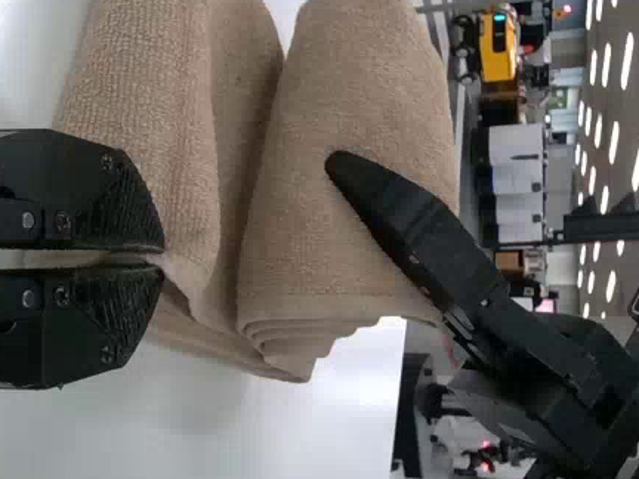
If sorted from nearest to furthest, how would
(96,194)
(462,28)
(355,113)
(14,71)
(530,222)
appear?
(96,194), (14,71), (355,113), (462,28), (530,222)

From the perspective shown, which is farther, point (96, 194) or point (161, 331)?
point (161, 331)

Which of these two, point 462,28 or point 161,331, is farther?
point 462,28

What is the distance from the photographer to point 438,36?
20.041 ft

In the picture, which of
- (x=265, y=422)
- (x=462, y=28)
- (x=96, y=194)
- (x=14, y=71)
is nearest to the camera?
(x=96, y=194)

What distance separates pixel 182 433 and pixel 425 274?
14.4 centimetres

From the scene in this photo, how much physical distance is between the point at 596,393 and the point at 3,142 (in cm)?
24.2

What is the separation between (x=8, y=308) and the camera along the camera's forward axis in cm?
13.3

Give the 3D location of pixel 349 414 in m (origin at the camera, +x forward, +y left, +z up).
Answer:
(0.513, -0.027, -0.157)

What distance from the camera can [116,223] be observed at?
0.17 metres

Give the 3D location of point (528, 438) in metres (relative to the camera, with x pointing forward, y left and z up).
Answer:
(0.277, -0.103, -0.098)

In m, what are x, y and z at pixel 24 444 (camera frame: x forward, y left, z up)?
(0.199, 0.099, -0.069)

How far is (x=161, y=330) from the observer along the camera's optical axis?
0.26 metres

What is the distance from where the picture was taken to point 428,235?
0.23 m

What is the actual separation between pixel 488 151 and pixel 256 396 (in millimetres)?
8712

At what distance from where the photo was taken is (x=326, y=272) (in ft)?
0.79

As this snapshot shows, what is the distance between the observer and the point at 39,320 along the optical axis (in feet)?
0.47

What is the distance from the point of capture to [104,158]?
6.66 inches

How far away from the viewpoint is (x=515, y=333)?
0.797 ft

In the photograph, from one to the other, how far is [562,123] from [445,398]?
744.7 cm

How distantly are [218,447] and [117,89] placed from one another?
19.1 centimetres

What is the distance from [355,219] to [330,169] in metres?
0.02

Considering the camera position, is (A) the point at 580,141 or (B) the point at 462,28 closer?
(B) the point at 462,28
